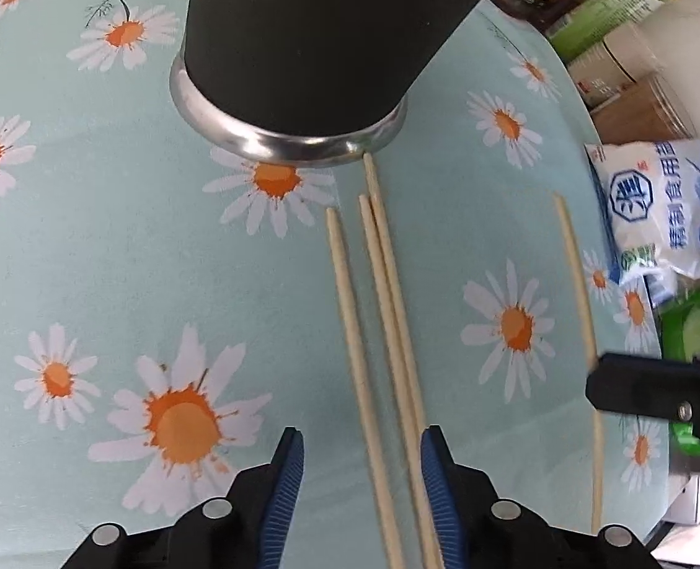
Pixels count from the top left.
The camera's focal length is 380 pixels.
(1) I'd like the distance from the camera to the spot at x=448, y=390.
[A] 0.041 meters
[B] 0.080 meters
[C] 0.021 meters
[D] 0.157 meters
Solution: D
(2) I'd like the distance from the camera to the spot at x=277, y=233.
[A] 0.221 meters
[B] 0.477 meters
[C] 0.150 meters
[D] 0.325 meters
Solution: C
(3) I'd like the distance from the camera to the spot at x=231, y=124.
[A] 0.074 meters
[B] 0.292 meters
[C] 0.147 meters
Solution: C
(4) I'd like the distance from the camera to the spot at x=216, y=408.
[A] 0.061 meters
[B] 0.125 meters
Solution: B
